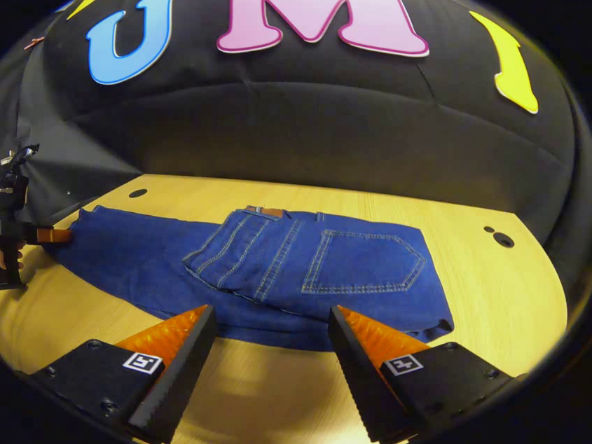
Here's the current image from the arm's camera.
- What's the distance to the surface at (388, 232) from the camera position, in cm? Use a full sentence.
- The distance between the lens and the surface at (388, 232) is 30.7 centimetres.
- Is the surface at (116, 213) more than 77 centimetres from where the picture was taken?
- No.
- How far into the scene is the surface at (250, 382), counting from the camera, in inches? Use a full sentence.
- The camera sees the surface at (250, 382) at a depth of 5.9 inches.
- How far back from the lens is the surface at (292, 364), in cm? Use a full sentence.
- The z-distance from the camera to the surface at (292, 364) is 16.8 centimetres.
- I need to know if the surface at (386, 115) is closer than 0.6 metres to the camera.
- Yes.
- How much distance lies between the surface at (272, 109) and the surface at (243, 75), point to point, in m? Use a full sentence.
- A string stretched from the surface at (272, 109) to the surface at (243, 75) would measure 0.094 metres.
